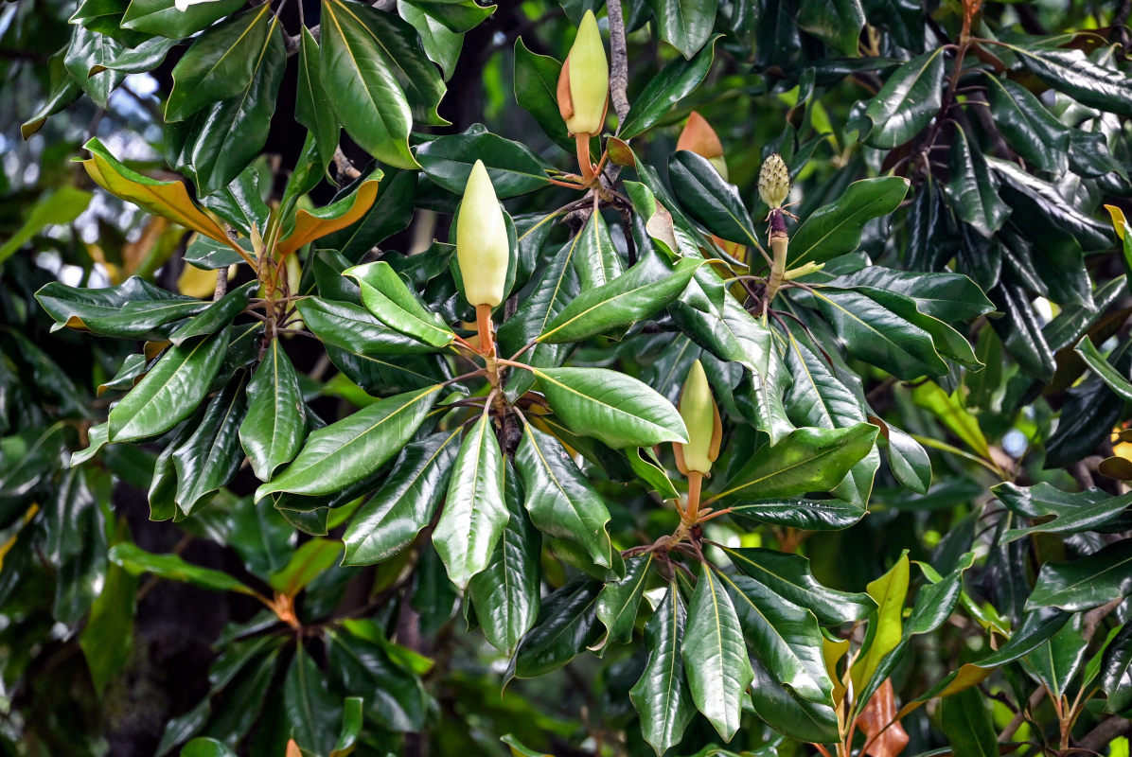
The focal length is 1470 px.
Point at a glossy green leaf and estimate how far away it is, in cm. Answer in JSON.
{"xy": [510, 576], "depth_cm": 107.4}
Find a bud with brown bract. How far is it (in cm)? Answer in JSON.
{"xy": [698, 425], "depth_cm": 110.9}
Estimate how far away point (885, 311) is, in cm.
118.7
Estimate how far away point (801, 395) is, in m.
1.160
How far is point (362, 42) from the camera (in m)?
1.153
